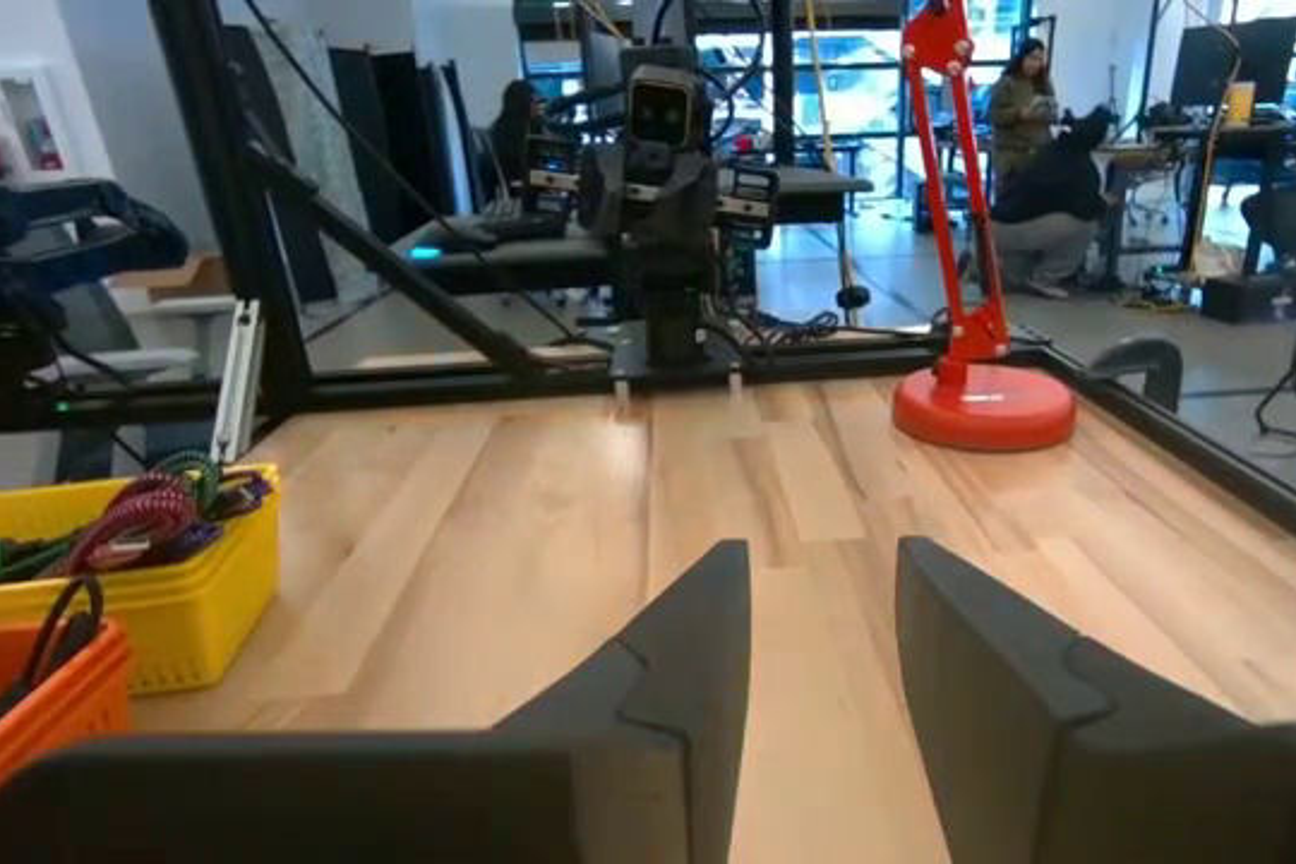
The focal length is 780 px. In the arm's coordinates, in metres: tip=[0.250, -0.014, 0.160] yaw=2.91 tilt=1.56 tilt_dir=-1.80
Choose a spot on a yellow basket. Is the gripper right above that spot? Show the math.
Yellow basket: at (188, 603)
Spot straight below the gripper: below the image
Gap right in the image: about -0.261 m
Gap up in the image: about 0.191 m
Image right, in the arm's axes = (cos(yaw), sin(yaw)) = (cos(2.91), sin(2.91)) = (-0.973, 0.230)
Image up, in the arm's axes = (-sin(yaw), cos(yaw)) = (-0.230, -0.973)
Move = gap right * image right + gap up * image up = -0.261 * (-0.973, 0.230) + 0.191 * (-0.230, -0.973) = (0.210, -0.246) m
New position = tip + move = (0.250, -0.014) + (0.210, -0.246) = (0.460, -0.260) m
Length of the move = sqrt(0.210^2 + (-0.246)^2) = 0.323 m
Lined up (within 0.02 m)? 0.323 >= 0.02, so no
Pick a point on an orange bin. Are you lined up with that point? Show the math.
Orange bin: at (75, 709)
Spot straight below the gripper: below the image
Gap right in the image: about -0.250 m
Gap up in the image: about 0.121 m
Image right, in the arm's axes = (cos(yaw), sin(yaw)) = (cos(2.91), sin(2.91)) = (-0.973, 0.230)
Image up, in the arm's axes = (-sin(yaw), cos(yaw)) = (-0.230, -0.973)
Move = gap right * image right + gap up * image up = -0.250 * (-0.973, 0.230) + 0.121 * (-0.230, -0.973) = (0.215, -0.175) m
New position = tip + move = (0.250, -0.014) + (0.215, -0.175) = (0.465, -0.189) m
Length of the move = sqrt(0.215^2 + (-0.175)^2) = 0.277 m
Lined up (within 0.02 m)? 0.277 >= 0.02, so no
